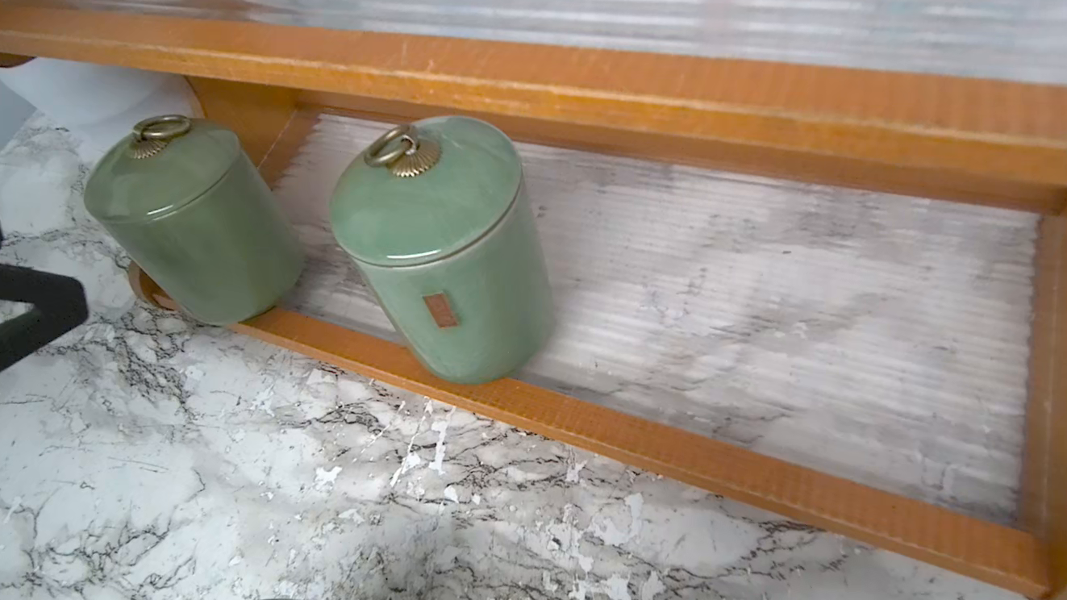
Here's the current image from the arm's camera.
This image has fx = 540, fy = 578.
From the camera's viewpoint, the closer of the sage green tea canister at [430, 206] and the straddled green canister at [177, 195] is the sage green tea canister.
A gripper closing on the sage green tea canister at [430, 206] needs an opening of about 72mm.
